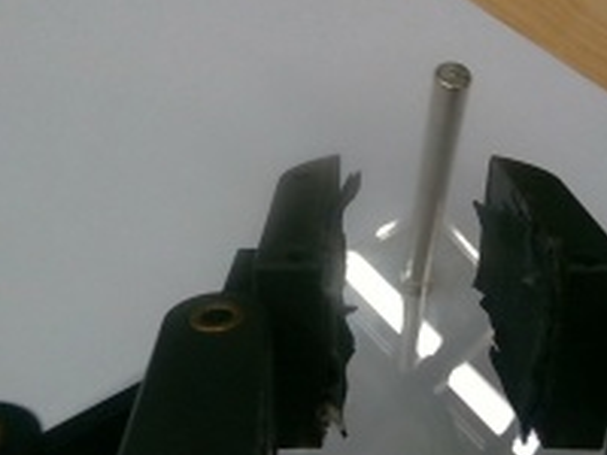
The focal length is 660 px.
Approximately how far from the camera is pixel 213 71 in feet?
0.671

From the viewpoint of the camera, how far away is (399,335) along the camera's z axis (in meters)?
0.154

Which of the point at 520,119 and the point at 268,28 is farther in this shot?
the point at 268,28

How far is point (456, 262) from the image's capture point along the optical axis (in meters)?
0.163

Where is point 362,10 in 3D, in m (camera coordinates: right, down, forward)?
(0.020, -0.073, 0.217)

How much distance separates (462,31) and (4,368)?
0.161 meters

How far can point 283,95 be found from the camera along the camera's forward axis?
19.7 centimetres

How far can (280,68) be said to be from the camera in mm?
204

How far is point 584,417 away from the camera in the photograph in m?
0.076

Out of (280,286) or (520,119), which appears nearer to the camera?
(280,286)

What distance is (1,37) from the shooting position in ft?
0.718

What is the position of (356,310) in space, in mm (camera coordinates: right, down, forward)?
(13, 20, 158)

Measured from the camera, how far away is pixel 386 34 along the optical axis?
20.9 centimetres

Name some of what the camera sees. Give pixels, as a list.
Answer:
- tall thin metal pin [435, 162]

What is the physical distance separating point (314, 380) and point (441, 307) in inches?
3.45

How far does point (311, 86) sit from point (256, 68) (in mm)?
19

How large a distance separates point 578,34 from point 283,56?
0.111 metres

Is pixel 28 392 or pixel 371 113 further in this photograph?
pixel 371 113
